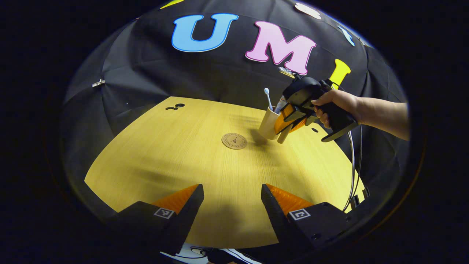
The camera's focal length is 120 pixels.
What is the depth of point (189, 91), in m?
0.605
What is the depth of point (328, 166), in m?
0.358
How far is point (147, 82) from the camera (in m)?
0.448
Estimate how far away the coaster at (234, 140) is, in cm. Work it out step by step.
Actual span ~ 9.0 cm
Edges: (221, 141), (246, 141)
Span in the image = 246 - 221 = 25 px
Depth = focal length * actual span / span in the image = 120 * 9.0 / 25 = 43.2 cm
